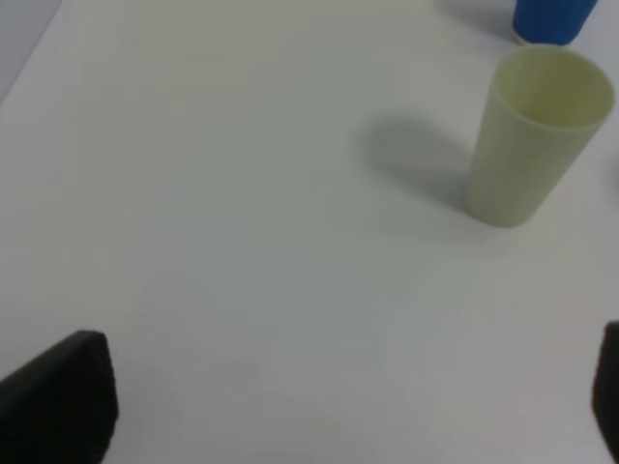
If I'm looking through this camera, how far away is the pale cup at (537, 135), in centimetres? Estimated at 32.6 centimetres.
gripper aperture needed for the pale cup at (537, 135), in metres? Probably around 0.063 metres.
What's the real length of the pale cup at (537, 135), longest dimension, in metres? Maybe 0.120 metres.
